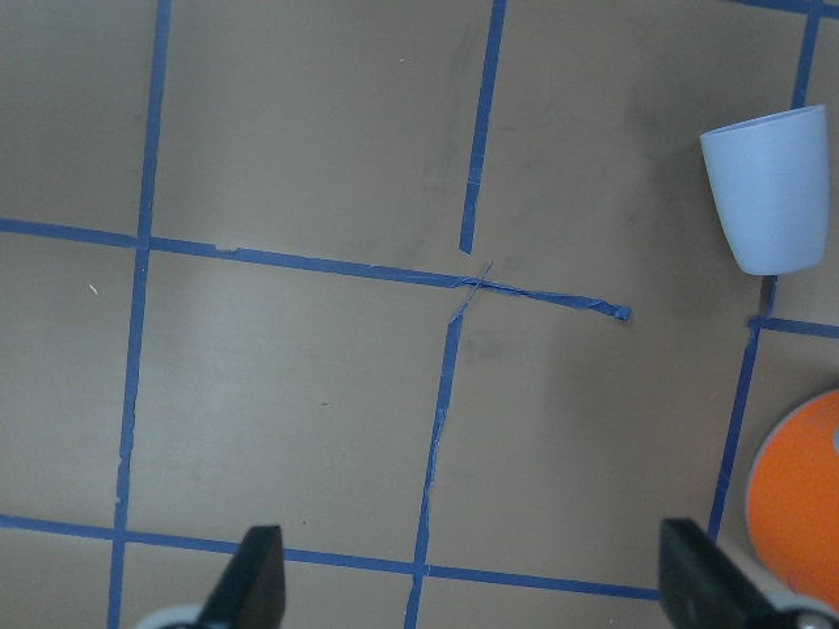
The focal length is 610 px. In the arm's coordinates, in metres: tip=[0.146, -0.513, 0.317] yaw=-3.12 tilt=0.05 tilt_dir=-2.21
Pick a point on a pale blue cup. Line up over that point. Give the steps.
Pale blue cup: pixel (764, 163)
Where the gripper would land: (428, 364)
Error right in the image: about 0.225 m
Error up in the image: about 0.141 m
Image right, in the arm's axes = (cos(yaw), sin(yaw)) = (cos(-3.12), sin(-3.12)) = (-1.000, -0.022)
Image up, in the arm's axes = (-sin(yaw), cos(yaw)) = (0.022, -1.000)
Move = error right * image right + error up * image up = 0.225 * (-1.000, -0.022) + 0.141 * (0.022, -1.000) = (-0.222, -0.146) m
Target = tip + move = (0.146, -0.513) + (-0.222, -0.146) = (-0.076, -0.659) m
Distance to move = sqrt((-0.222)^2 + (-0.146)^2) = 0.266 m
Lined up already (within 0.02 m)? 0.266 >= 0.02, so no
